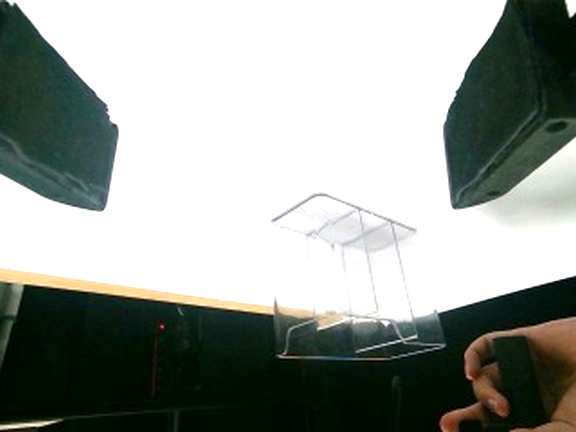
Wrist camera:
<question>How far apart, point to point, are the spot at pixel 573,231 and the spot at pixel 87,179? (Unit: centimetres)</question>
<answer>About 43 cm</answer>
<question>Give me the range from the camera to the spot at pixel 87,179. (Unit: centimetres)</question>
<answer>About 9 cm</answer>
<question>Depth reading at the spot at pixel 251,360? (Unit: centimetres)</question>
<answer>About 149 cm</answer>
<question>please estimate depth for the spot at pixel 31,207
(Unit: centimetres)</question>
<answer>About 27 cm</answer>
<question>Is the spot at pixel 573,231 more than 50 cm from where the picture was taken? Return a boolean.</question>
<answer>False</answer>
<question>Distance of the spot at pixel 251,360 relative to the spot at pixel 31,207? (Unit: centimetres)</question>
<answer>About 134 cm</answer>
